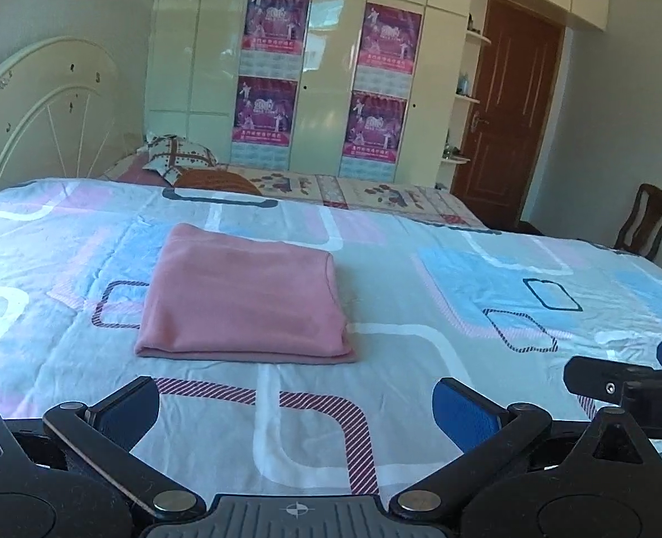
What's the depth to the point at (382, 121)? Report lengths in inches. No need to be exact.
109

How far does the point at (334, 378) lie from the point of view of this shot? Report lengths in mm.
450

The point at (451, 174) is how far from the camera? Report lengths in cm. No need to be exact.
336

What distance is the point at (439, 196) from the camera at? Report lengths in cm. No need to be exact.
232

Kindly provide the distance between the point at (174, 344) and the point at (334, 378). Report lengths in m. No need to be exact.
0.18

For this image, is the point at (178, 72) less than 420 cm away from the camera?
Yep

